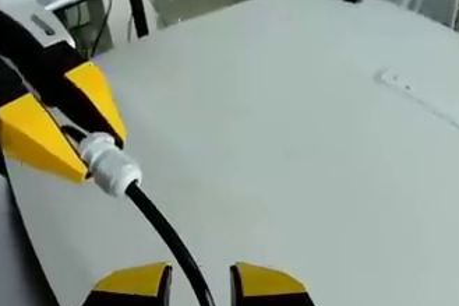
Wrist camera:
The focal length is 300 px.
required jaw opening for the gland = 17 millimeters
